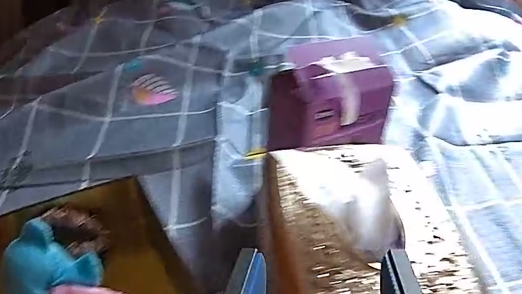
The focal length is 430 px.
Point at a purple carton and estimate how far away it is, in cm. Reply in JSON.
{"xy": [337, 89], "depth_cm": 34.9}
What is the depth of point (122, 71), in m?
0.547
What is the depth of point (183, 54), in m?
0.603
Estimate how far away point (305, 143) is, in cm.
35.9
